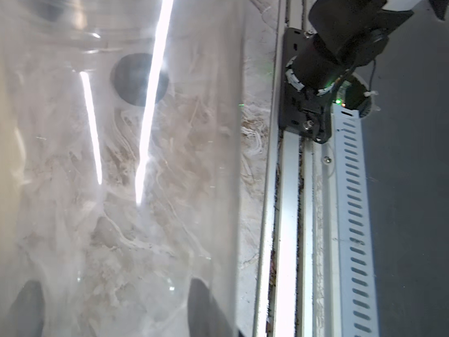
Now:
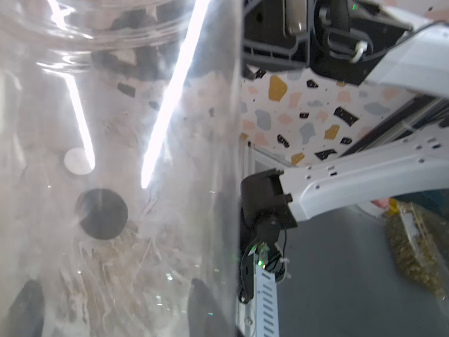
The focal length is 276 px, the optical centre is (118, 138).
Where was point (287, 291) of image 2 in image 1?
[375, 124]
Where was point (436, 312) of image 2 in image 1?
out of view
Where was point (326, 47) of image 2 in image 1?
out of view
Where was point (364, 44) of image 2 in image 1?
out of view
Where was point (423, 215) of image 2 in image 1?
out of view
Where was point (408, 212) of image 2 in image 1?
out of view
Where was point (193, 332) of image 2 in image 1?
on the gripper
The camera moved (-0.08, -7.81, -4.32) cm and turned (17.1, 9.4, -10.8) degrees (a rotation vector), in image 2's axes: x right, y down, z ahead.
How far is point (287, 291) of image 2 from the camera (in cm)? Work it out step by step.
In image 1: (375, 124)
Lens distortion: small, but non-square pixels can throw off triangulation
Depth ≈ 49.6 cm
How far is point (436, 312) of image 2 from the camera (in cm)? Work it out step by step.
In image 1: out of view, so can't triangulate
Depth ≈ 57.3 cm
